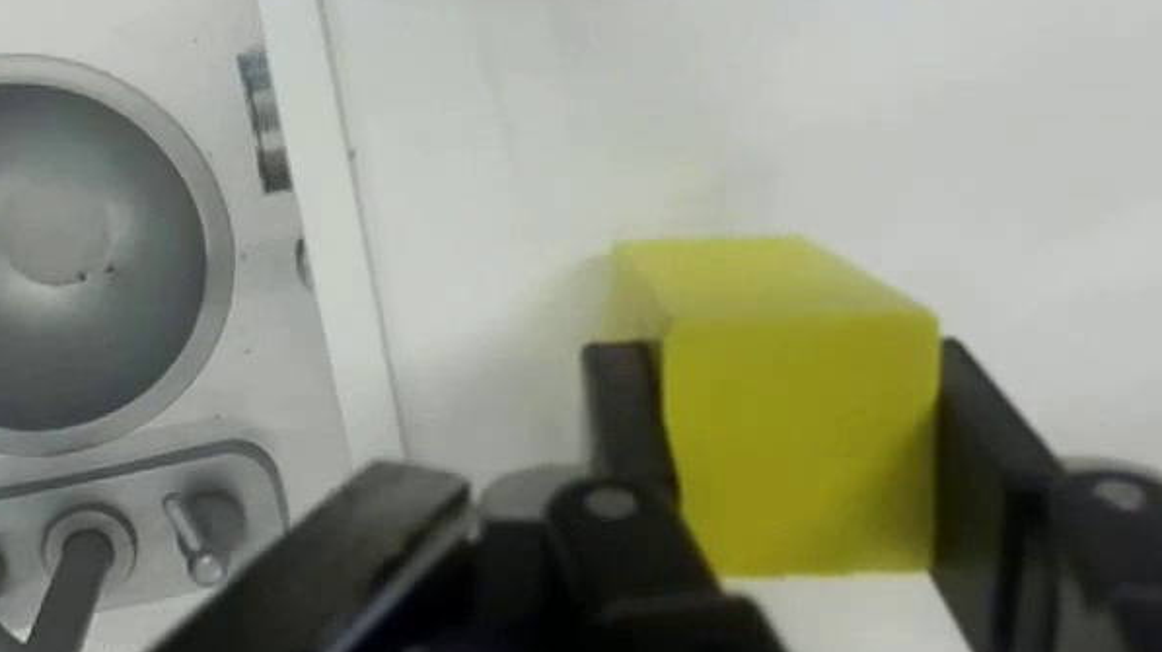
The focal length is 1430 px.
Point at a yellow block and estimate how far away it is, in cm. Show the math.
Position in the image: (795, 341)
Edges: (662, 409), (936, 403)
Span in the image = √((936 - 662)² + (409 - 403)²) = 274 px
Real span ≈ 3.0 cm
Depth = focal length × real span / span in the image = 1430 × 3.0 / 274 = 15.7 cm
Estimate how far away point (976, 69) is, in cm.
22.5
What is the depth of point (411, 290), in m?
0.217
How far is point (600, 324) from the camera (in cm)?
22.4
